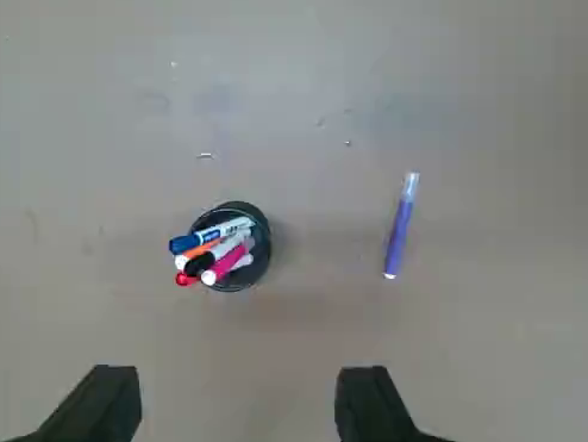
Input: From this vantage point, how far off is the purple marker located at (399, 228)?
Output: 57.3cm.
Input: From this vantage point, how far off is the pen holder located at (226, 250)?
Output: 48.1cm.
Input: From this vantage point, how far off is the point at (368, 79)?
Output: 54.9cm.
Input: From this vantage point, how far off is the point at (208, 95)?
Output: 54.8cm.
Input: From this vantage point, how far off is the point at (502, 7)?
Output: 54.2cm.
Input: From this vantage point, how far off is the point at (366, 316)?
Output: 59.3cm.
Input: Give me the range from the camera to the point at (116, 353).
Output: 59.4cm.
